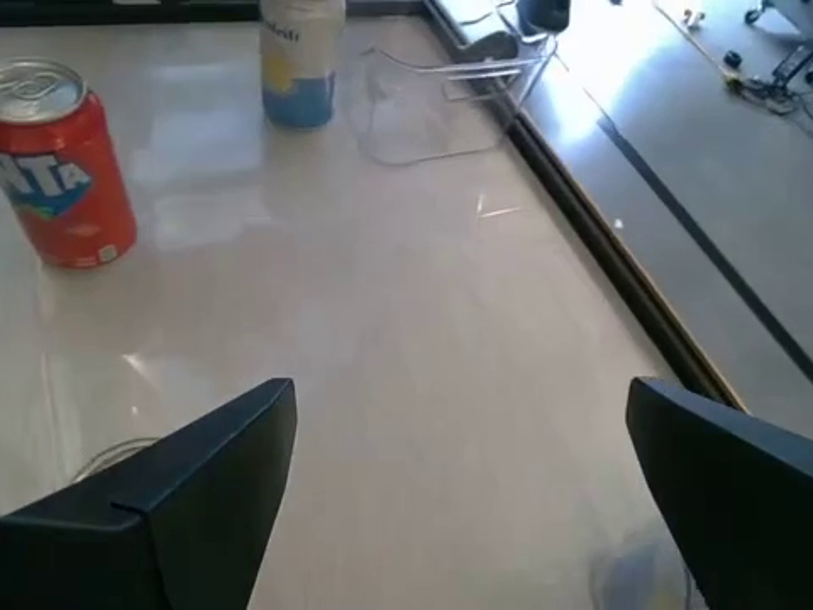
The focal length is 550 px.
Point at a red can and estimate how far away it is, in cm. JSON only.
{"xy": [36, 116], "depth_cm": 28.1}
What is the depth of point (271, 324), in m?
0.384
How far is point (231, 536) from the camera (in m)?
0.079
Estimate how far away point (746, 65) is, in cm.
280.5
